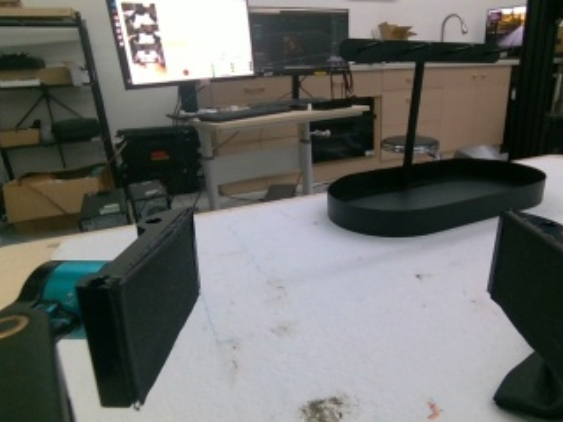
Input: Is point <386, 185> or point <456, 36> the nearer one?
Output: point <386, 185>
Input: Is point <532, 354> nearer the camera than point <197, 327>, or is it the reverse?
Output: point <532, 354>
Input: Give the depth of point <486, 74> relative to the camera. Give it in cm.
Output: 312.0 centimeters
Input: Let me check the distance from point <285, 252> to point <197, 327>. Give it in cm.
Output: 12.9 centimeters
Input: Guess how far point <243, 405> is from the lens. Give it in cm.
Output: 20.4 centimeters
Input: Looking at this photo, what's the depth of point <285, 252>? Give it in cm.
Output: 37.7 centimeters
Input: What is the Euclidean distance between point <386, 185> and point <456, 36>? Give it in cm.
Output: 364.7 centimeters
